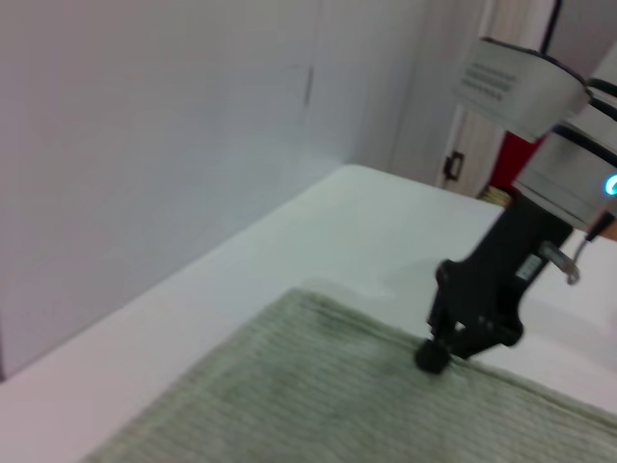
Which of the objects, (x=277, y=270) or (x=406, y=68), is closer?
(x=277, y=270)

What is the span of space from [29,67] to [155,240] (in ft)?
0.591

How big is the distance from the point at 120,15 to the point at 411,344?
11.99 inches

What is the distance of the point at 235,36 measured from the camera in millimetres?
471

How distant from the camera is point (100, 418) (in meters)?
0.353

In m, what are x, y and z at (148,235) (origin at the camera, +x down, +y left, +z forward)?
(0.001, 0.119, 0.460)

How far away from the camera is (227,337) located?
0.437m

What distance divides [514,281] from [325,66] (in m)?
0.356

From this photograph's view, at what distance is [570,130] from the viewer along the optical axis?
34.6cm

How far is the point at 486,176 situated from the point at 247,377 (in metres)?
1.378

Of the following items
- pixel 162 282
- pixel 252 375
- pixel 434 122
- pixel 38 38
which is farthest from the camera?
pixel 434 122

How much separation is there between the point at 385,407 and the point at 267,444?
86 mm

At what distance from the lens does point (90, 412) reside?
35.6 centimetres

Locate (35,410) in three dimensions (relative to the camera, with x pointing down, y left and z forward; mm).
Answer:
(105, 159, 353)

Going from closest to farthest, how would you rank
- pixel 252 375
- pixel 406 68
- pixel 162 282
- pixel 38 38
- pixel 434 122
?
1. pixel 38 38
2. pixel 252 375
3. pixel 162 282
4. pixel 406 68
5. pixel 434 122

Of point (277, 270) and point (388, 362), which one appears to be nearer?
point (388, 362)

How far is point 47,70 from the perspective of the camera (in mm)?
329

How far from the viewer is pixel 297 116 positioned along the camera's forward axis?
620mm

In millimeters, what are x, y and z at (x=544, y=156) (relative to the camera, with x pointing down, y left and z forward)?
(-47, -146, 357)

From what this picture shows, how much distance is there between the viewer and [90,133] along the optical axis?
1.223ft

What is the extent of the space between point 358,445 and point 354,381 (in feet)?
0.182

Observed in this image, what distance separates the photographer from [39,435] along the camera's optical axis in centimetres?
33.7

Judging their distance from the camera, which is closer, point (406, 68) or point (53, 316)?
point (53, 316)
